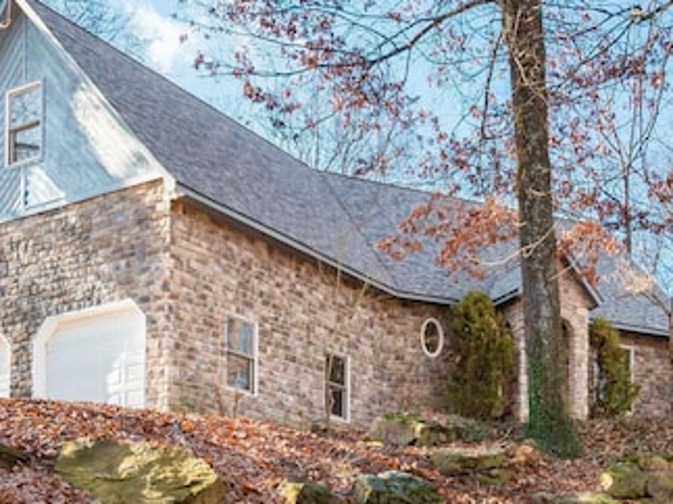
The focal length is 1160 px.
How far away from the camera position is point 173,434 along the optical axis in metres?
10.7

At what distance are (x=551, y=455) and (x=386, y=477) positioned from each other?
4.03 m

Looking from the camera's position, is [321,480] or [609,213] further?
[609,213]

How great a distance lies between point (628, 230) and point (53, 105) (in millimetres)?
8418

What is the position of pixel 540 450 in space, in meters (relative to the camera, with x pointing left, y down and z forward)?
(-2.29, 2.23, 12.91)

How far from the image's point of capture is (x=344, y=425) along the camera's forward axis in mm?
17468

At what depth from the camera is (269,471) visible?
10.1 m

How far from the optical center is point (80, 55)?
1675cm

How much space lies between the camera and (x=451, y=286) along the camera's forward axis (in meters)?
20.0

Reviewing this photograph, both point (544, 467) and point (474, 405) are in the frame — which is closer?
point (544, 467)

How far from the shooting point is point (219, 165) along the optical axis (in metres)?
17.2

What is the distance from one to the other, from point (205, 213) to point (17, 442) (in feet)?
21.2

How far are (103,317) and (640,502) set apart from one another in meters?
7.63

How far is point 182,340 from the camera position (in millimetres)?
14952

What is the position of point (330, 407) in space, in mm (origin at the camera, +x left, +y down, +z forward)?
(92, 2345, 17547)

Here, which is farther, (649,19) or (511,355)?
(511,355)

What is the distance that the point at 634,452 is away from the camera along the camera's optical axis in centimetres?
1404

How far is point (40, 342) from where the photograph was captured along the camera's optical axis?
16208mm

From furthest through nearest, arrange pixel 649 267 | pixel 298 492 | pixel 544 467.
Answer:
pixel 649 267 → pixel 544 467 → pixel 298 492

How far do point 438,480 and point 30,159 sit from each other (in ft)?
28.4

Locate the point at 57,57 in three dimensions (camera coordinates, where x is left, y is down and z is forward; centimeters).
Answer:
(397, -277, 1685)

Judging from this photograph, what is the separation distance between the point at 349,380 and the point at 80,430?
806cm

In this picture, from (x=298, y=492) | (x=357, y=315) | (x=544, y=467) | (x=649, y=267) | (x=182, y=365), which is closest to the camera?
(x=298, y=492)
